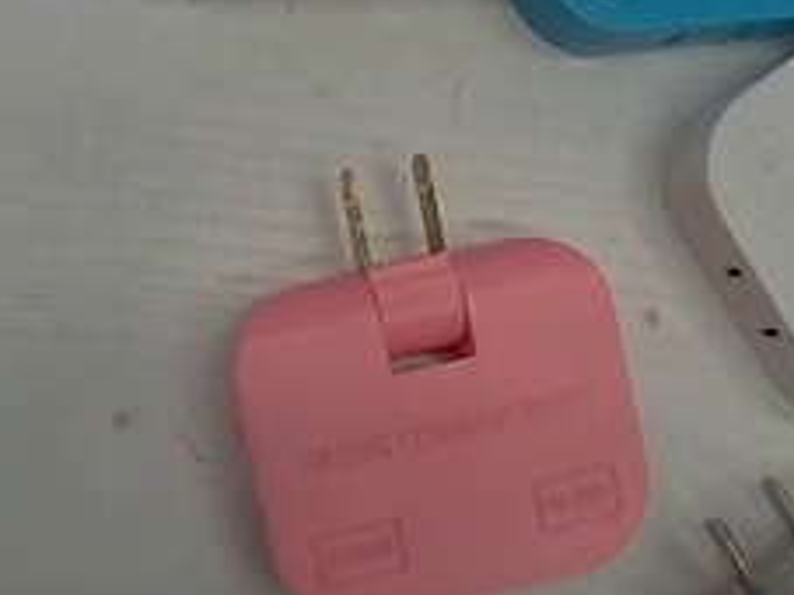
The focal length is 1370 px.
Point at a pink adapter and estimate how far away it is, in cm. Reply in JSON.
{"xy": [435, 400], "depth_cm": 21.8}
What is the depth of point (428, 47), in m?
0.232
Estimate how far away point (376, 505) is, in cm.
21.7
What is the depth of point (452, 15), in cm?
23.2
